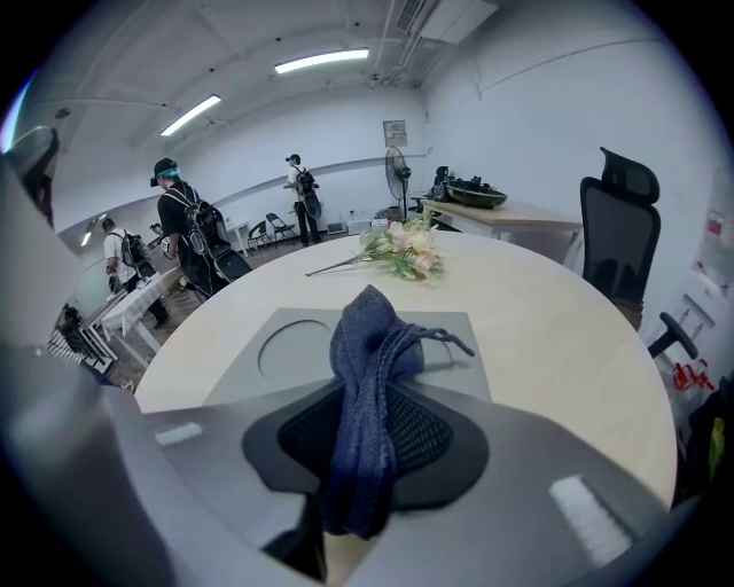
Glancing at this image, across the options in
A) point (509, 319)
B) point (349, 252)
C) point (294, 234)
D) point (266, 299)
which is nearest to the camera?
point (509, 319)

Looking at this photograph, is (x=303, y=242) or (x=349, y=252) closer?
(x=349, y=252)

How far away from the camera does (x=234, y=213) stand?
11.583 feet

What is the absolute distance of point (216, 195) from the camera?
320.0 centimetres

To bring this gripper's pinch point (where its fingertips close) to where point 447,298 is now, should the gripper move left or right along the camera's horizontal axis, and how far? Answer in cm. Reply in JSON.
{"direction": "right", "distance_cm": 14.8}

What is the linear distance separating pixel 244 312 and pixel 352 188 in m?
4.234

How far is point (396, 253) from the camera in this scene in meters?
0.346

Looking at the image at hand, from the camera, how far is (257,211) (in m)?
3.624

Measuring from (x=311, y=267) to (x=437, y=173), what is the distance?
323.1 cm

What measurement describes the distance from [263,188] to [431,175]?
3.893 metres

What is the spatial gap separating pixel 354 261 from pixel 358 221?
11.772 feet

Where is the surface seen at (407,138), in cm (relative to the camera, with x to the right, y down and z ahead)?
(94.8, -347.2, 307.9)

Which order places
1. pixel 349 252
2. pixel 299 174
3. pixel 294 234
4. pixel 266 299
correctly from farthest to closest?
pixel 294 234, pixel 299 174, pixel 349 252, pixel 266 299

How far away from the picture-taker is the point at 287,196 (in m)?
3.572

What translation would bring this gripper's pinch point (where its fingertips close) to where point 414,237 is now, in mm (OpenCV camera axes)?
(101, -157, 210)

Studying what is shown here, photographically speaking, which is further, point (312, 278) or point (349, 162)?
point (349, 162)

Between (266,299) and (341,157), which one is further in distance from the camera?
(341,157)

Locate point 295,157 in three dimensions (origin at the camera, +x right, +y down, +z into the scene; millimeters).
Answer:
(-1298, -2487, 2593)

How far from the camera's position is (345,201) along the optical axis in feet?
12.791

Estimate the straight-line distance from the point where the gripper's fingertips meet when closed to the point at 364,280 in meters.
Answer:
0.273

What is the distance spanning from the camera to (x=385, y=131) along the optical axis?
2.978 meters

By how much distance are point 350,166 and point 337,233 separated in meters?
1.601

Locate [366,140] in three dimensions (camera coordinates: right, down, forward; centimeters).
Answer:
(1.8, -333.8, 308.6)

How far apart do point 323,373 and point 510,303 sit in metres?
0.304

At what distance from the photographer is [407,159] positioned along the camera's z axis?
3374mm

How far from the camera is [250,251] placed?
12.780ft

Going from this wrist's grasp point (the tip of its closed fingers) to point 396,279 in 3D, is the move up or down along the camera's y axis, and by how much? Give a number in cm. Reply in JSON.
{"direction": "up", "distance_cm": 8.0}
